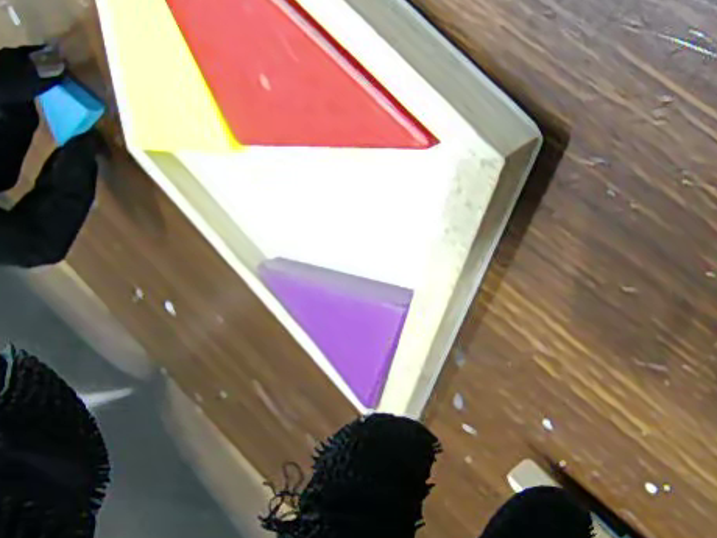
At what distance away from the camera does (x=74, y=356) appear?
0.655 meters

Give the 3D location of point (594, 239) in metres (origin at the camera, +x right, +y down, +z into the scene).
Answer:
(0.047, -0.006, 0.167)

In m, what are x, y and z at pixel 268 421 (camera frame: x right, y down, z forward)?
(-0.047, 0.082, 0.451)

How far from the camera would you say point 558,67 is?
0.151 meters

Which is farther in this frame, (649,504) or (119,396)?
(119,396)

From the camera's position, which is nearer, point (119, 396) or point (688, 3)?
point (688, 3)

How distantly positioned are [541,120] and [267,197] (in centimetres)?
12.7

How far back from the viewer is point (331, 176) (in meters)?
0.227

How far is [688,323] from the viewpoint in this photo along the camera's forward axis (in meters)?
0.157

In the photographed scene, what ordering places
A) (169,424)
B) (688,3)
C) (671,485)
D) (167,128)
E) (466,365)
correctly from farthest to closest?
1. (169,424)
2. (167,128)
3. (466,365)
4. (671,485)
5. (688,3)

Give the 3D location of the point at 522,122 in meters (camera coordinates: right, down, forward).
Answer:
(0.031, -0.027, 0.162)

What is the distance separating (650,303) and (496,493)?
0.122m

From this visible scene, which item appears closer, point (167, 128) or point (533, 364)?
point (533, 364)

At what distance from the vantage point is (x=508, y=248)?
0.191 metres

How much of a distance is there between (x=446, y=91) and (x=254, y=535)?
18.21 inches

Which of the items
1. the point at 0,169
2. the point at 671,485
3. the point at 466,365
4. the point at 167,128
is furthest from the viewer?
the point at 0,169

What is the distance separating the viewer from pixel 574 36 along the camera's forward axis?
145mm

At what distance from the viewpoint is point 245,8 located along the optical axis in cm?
20.5

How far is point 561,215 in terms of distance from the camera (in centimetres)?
17.1

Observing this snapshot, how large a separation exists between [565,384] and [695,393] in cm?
4.0

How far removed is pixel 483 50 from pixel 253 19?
0.213ft

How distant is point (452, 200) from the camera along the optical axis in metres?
0.182

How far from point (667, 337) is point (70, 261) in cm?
56.8
